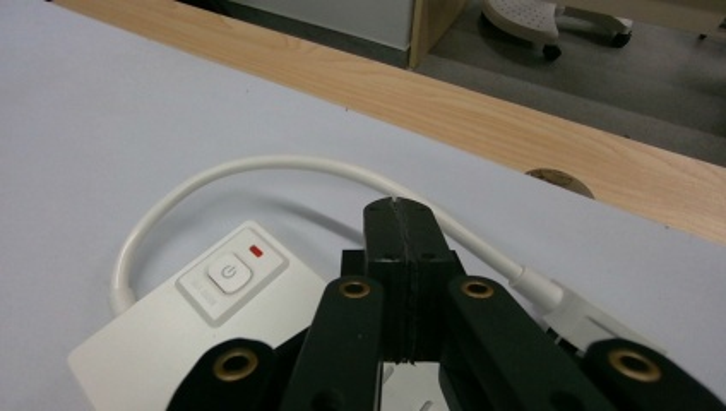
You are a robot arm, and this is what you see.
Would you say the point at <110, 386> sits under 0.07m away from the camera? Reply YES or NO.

NO

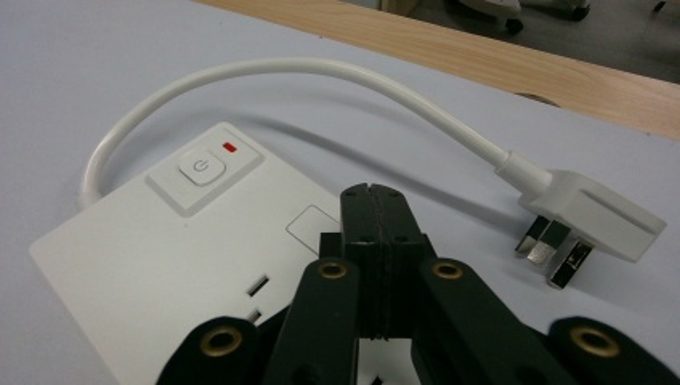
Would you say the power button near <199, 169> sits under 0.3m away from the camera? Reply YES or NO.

YES

